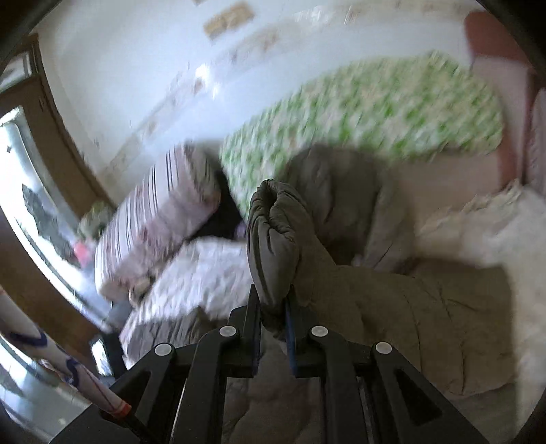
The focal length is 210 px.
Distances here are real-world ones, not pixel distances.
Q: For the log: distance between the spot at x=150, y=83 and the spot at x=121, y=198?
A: 70.8 cm
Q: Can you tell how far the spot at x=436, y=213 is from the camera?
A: 37.3 cm
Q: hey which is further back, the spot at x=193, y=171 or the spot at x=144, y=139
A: the spot at x=144, y=139
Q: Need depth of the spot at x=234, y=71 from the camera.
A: 54.4 cm
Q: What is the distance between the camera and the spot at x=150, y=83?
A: 59.9 cm
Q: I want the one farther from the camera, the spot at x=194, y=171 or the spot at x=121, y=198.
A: the spot at x=121, y=198
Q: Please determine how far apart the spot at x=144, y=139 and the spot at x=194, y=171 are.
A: 50.8 cm
